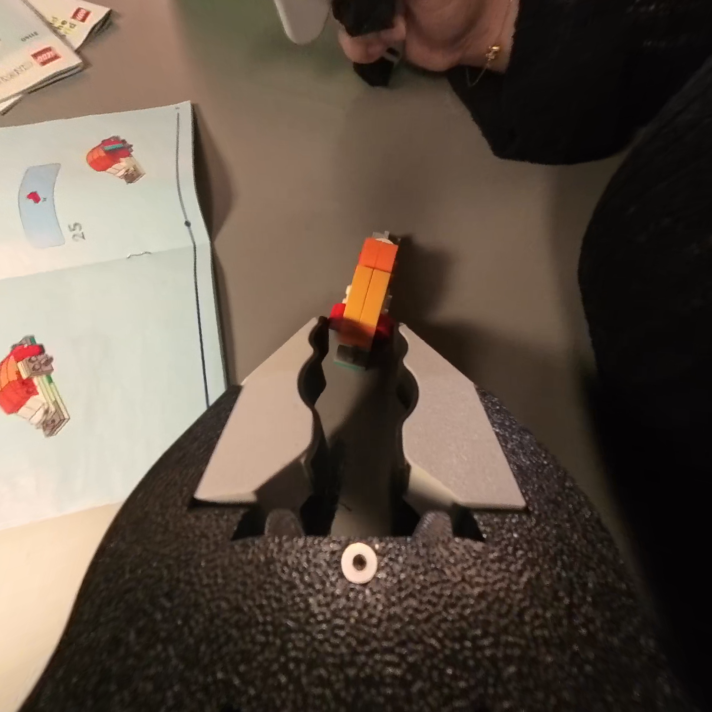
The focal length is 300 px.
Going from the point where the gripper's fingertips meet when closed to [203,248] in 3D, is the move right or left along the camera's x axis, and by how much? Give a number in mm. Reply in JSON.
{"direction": "left", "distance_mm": 88}

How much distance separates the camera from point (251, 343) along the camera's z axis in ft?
0.510

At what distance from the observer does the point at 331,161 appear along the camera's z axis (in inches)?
7.80

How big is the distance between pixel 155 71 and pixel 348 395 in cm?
28.1

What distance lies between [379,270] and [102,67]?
0.903 feet

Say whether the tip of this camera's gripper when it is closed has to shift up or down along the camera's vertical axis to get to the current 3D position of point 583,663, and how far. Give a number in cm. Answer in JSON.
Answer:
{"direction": "down", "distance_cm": 5.6}

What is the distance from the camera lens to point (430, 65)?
204mm

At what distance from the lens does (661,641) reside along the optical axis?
11.9 centimetres

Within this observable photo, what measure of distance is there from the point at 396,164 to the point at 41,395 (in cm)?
23.5

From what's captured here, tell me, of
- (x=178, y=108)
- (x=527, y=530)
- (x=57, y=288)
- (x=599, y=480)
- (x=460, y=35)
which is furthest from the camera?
(x=178, y=108)

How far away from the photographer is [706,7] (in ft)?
0.491

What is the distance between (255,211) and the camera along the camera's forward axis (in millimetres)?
183

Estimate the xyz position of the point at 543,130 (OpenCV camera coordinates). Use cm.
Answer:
(12.2, -14.7, 19.4)

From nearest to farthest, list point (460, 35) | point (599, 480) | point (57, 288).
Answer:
point (599, 480), point (57, 288), point (460, 35)

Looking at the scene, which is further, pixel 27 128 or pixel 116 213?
pixel 27 128

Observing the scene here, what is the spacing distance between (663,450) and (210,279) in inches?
8.95

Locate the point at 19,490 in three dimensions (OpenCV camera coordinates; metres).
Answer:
(-0.144, 0.058, 0.128)

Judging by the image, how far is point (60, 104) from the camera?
0.206 m

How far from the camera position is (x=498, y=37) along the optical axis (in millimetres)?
187

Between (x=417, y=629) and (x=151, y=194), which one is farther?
(x=151, y=194)

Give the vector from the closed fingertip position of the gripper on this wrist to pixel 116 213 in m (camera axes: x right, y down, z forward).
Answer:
(-0.132, -0.064, 0.013)

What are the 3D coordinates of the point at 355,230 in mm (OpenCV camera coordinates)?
(0, -76, 181)

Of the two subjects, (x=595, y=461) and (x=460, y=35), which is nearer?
(x=595, y=461)

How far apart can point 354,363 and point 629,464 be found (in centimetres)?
13.8

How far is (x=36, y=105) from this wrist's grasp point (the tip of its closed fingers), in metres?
0.274

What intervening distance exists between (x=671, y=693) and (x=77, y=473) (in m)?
0.188

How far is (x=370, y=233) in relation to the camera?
180 millimetres
